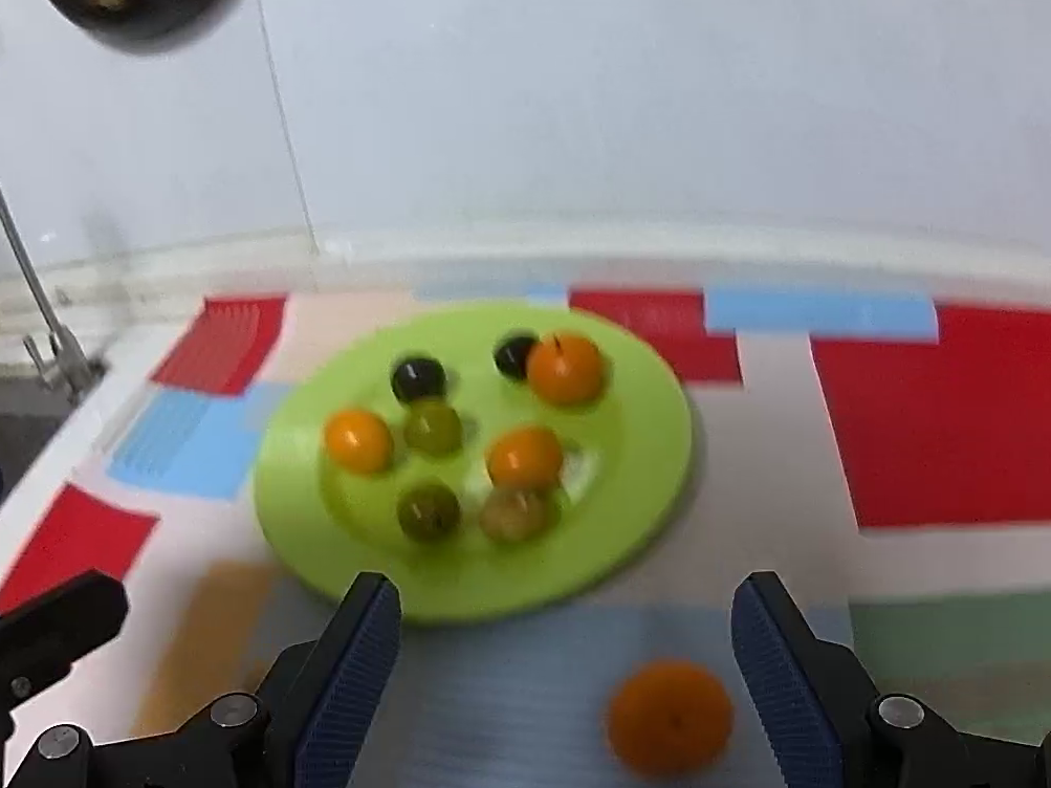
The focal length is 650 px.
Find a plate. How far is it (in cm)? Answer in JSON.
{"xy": [332, 522], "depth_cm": 28.2}
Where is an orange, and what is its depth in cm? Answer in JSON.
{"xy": [670, 712], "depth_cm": 18.3}
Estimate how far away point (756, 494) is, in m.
0.29
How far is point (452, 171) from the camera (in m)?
0.39
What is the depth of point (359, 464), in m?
0.30
